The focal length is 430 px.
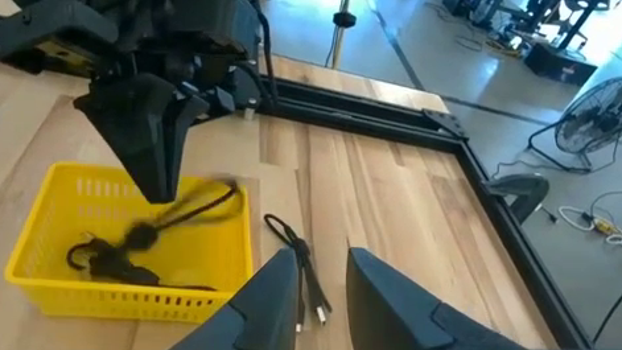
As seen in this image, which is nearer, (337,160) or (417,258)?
(417,258)

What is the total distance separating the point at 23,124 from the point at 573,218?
2.560 meters

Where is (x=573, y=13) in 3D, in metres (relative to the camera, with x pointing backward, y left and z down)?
(-4.350, -2.532, -1.552)

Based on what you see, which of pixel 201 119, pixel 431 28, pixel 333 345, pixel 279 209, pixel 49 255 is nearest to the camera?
pixel 49 255

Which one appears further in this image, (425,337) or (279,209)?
(279,209)

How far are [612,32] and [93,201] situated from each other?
5.756 meters

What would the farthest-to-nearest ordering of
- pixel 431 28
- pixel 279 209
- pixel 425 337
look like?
pixel 431 28 > pixel 279 209 > pixel 425 337

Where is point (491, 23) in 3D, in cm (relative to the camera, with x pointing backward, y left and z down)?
(-473.1, -191.2, -160.7)

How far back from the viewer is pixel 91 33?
22.0cm

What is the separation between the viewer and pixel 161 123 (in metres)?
0.278

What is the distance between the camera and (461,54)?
152.17 inches

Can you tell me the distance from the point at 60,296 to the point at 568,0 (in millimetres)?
5094

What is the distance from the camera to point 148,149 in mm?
271

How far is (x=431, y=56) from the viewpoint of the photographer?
3.615m

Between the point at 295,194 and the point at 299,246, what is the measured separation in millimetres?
81

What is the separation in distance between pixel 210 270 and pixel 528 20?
5.007 m

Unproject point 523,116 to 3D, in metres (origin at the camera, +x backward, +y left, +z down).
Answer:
(-3.215, -1.534, -0.417)

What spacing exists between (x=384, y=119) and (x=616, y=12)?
5293 mm

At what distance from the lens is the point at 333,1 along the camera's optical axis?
4.007m

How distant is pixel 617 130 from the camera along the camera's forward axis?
271.6 cm

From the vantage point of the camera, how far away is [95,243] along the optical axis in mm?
322

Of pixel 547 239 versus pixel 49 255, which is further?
pixel 547 239

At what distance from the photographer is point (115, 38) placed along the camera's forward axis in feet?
0.787
